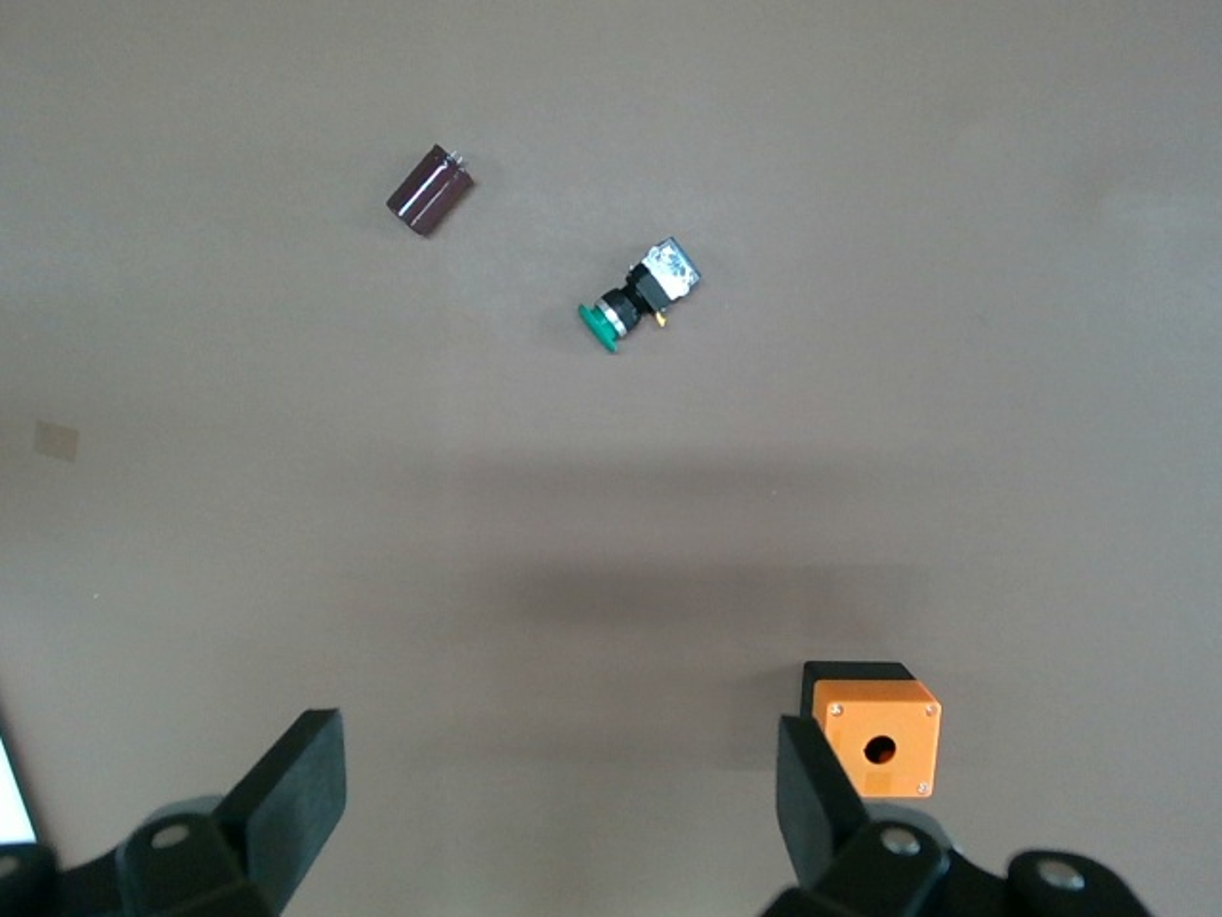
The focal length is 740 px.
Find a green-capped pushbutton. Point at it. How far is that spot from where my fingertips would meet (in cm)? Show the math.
Where the fingertips would meet: at (567, 730), depth ≈ 16.4 cm
Green-capped pushbutton: at (663, 277), depth ≈ 47.7 cm
Forward = object depth - fingertip depth = 47.7 - 16.4 = 31.3 cm
Right of the fingertips ≈ 4.2 cm
Down from the fingertips ≈ -17.8 cm
Total distance = √(forward² + right² + down²) = √(31.3² + 4.2² + (-17.8)²) = 36.3 cm
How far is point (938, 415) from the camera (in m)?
0.520
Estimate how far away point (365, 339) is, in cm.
50.7
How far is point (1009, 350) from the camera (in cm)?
51.2
